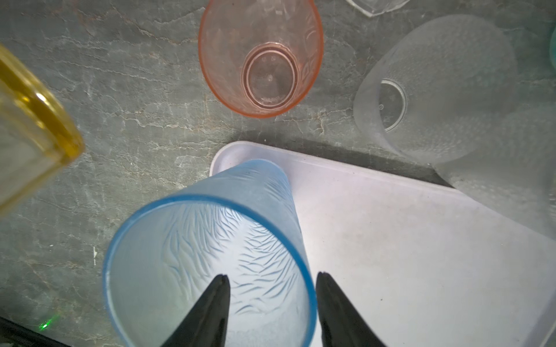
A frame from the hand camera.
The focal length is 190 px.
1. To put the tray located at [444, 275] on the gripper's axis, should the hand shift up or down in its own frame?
down
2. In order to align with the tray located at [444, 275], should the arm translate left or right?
right
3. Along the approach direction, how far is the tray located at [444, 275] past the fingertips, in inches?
3.1
